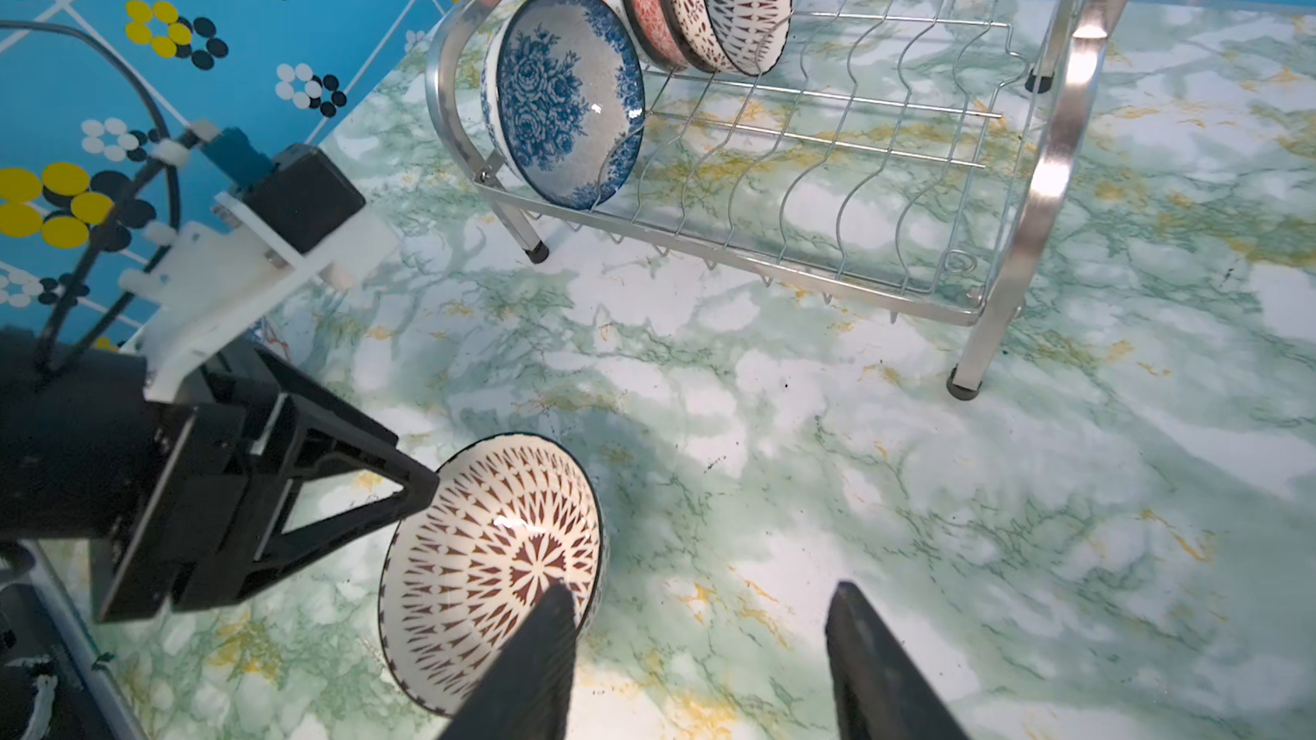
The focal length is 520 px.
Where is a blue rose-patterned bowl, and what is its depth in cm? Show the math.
Pixel: (561, 82)
Endpoints: (507, 160), (629, 38)
Size in pixels = √((629 − 507)² + (160 − 38)²) = 173 px
Physical size ≈ 10.8 cm
Distance = focal length × physical size / size in pixels = 520 × 10.8 / 173 = 32.5 cm
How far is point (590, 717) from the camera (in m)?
0.25
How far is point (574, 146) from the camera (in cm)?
36.8
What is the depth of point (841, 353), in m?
0.32
